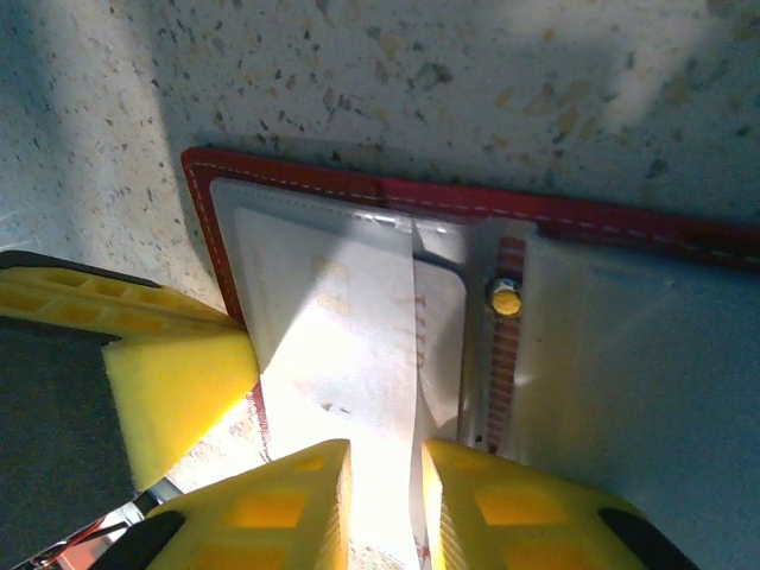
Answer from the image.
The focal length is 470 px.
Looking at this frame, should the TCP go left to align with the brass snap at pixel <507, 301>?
no
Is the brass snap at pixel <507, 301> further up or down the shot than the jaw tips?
up
